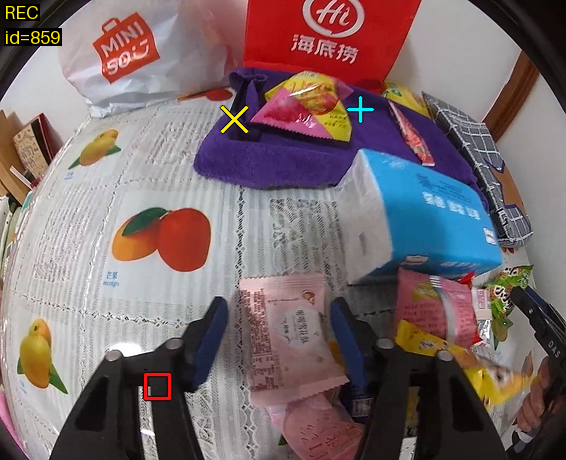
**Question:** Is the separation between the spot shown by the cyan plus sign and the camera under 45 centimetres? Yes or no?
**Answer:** Yes

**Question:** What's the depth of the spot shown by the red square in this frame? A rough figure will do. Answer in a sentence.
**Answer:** In camera coordinates, the spot shown by the red square has a depth of 5 centimetres.

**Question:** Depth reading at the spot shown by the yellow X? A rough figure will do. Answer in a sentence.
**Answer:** Relative to the camera, the spot shown by the yellow X sits at a depth of 16 centimetres.

